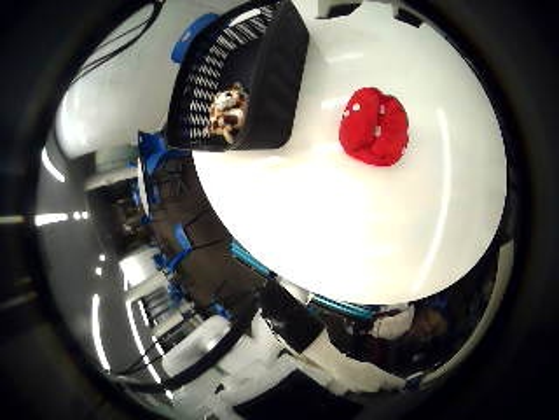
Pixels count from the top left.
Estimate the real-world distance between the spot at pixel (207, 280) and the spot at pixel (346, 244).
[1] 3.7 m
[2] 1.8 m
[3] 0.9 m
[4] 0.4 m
[1]

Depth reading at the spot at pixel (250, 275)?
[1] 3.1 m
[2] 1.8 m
[2]

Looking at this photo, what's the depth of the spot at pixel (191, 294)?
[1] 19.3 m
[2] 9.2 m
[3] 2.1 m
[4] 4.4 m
[4]

